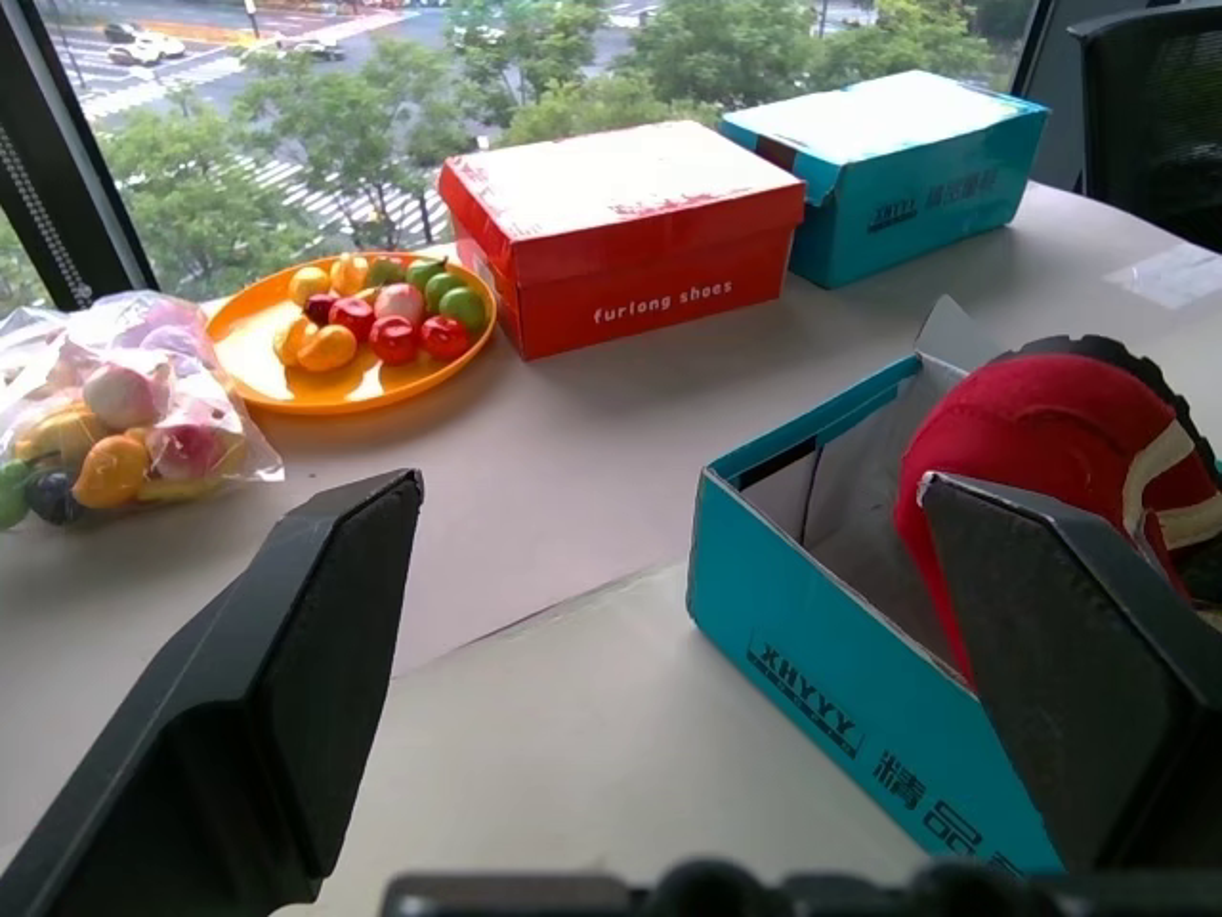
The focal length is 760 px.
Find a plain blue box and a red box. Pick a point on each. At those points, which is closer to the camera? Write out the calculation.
Plain blue box: pixel (898, 155), depth ≈ 52.5 cm
Red box: pixel (631, 230), depth ≈ 46.4 cm
Depths: 46.4 < 52.5
Answer: red box
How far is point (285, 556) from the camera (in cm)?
7.3
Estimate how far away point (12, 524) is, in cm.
37.7
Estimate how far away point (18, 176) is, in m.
0.635
